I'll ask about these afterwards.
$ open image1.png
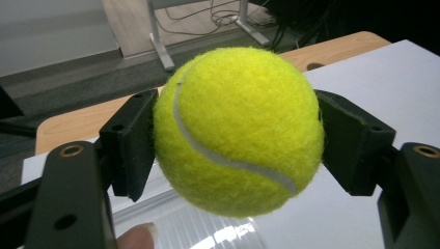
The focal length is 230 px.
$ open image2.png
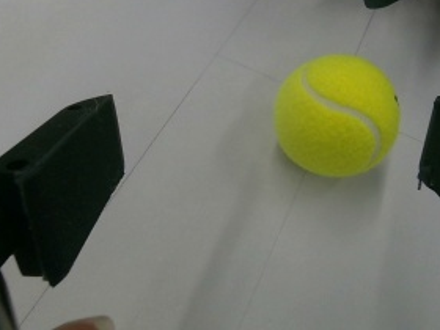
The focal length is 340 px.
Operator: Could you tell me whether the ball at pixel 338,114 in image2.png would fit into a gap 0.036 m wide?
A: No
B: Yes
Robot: A
